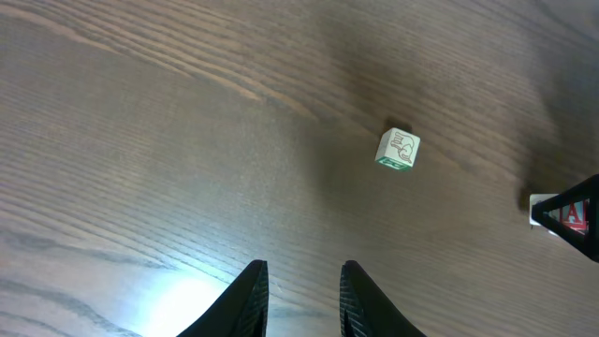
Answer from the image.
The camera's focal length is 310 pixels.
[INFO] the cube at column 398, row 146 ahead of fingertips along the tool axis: 20.0 centimetres
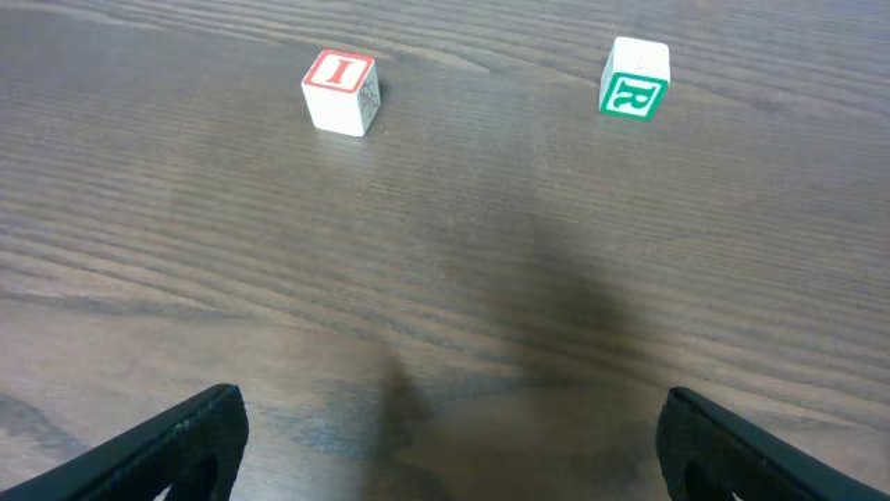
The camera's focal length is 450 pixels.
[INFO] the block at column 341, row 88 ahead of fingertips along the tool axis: 16.9 centimetres
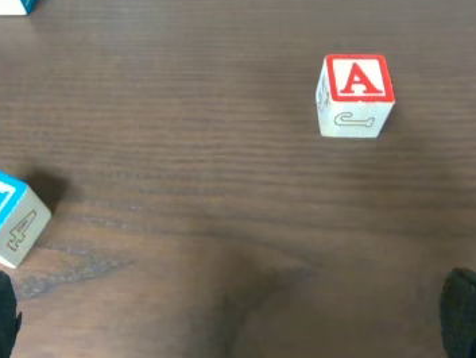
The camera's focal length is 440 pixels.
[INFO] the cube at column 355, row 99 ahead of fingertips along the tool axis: 12.1 centimetres
